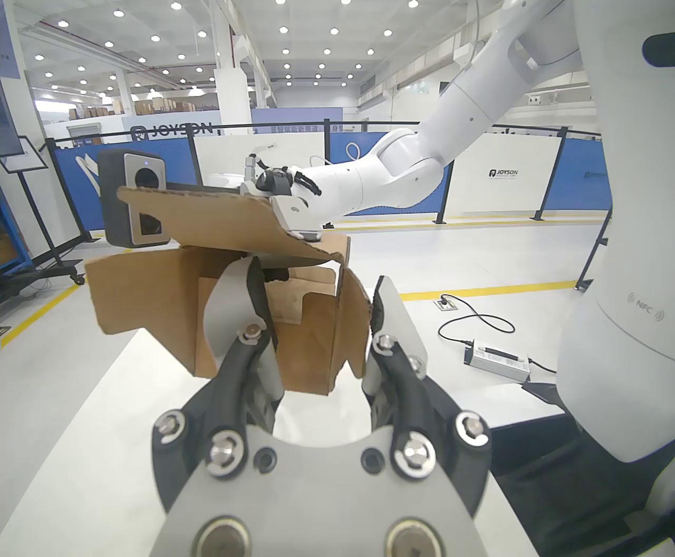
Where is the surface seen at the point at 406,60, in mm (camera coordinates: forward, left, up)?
(5301, -1853, 4918)

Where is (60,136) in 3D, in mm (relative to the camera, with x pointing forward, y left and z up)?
(2646, 3036, 1700)

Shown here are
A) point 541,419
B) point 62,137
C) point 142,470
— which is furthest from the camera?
point 62,137

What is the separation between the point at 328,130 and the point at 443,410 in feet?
10.11

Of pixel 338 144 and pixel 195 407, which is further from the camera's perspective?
pixel 338 144

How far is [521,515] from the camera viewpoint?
48.9cm

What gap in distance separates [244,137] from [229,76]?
6.642 feet

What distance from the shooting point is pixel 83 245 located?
2.85m

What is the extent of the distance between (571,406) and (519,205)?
394.8 cm

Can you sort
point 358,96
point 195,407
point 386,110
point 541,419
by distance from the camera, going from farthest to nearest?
point 358,96, point 386,110, point 541,419, point 195,407

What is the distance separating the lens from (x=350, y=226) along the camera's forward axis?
10.664 ft

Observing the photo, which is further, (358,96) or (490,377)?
(358,96)

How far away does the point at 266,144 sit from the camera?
2663 mm

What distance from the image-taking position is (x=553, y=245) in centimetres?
251.3

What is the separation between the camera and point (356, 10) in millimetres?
4091

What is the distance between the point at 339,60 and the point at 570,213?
18.544 ft

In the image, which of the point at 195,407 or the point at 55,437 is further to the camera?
the point at 55,437

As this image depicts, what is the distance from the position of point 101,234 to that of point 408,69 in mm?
6611

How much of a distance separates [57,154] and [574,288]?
505.5cm

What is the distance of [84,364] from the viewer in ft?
4.09

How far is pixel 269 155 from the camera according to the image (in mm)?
2726

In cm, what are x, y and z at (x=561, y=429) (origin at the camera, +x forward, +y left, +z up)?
(58.0, -59.6, -36.4)

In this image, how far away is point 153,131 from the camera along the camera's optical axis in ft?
8.55
